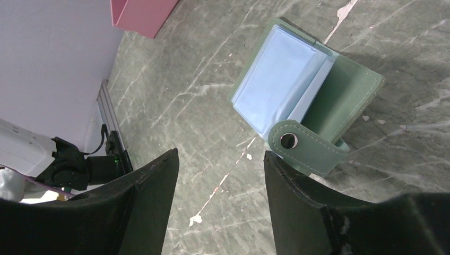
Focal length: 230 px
[request] How far apart are the jaw tips and the green card holder seen at (306, 143)?
[reply] about 2.1 inches
